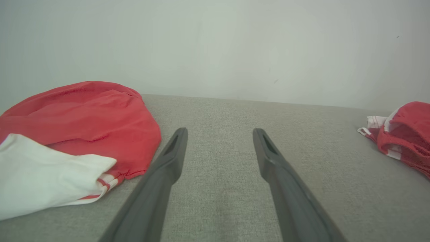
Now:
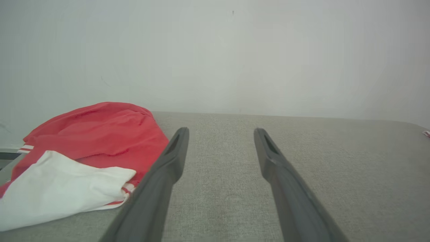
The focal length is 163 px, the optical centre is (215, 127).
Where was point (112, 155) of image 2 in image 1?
[89, 140]
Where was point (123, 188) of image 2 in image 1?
[99, 180]
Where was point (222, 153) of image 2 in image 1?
[219, 141]
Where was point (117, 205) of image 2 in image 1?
[93, 199]
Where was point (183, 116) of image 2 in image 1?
[177, 99]
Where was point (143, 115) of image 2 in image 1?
[130, 96]
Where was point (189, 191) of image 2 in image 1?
[181, 184]
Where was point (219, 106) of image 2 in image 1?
[217, 91]
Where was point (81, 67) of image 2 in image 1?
[65, 44]
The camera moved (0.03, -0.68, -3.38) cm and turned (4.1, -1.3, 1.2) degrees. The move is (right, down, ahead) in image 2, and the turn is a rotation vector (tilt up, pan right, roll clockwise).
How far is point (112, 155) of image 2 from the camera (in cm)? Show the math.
Match in image 1: (89, 140)
Lens distortion: small
Corrected for the turn = (89, 140) rotated by (-4.1, 1.3, -1.2) degrees = (94, 154)
Disparity in x = 94 - 112 = -18 px
Pixels from centre = 94 - 215 = -121 px
Depth = (focal length * move right - pixels from centre * move ahead) / disparity = (163 * 0.03 - (-121) * (-3.38)) / (-18) = (4.89 - 408.98) / (-18) = -404.09 / (-18) = 22.4 cm
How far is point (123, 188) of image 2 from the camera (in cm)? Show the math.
Match in image 1: (99, 180)
Lens distortion: small
Corrected for the turn = (99, 180) rotated by (-4.1, 1.3, -1.2) degrees = (103, 195)
Disparity in x = 103 - 123 = -20 px
Pixels from centre = 103 - 215 = -112 px
Depth = (focal length * move right - pixels from centre * move ahead) / disparity = (163 * 0.03 - (-112) * (-3.38)) / (-20) = (4.89 - 378.56) / (-20) = -373.67 / (-20) = 18.7 cm
